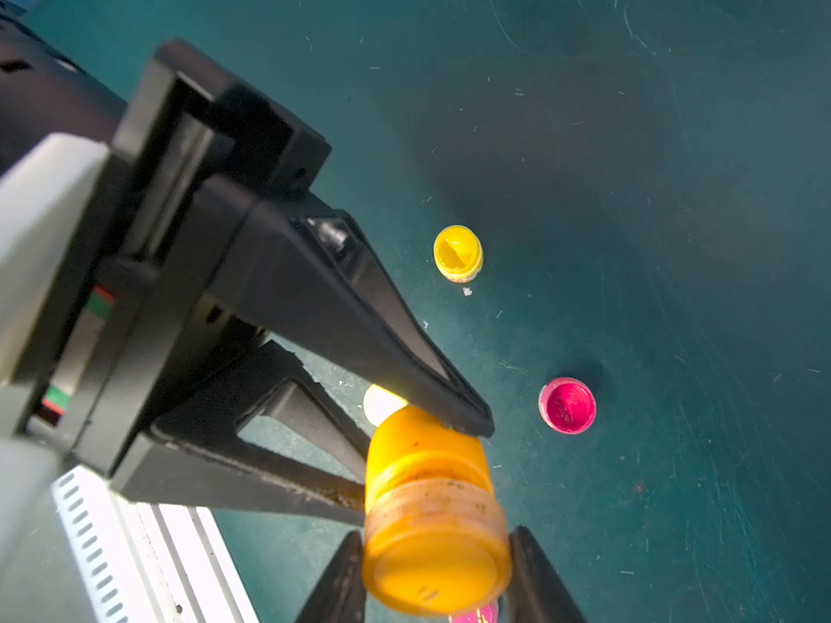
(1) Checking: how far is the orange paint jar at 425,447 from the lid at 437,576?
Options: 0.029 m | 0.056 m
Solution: 0.029 m
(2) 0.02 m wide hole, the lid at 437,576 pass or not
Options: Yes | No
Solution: No
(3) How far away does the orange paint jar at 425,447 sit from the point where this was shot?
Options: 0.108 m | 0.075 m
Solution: 0.108 m
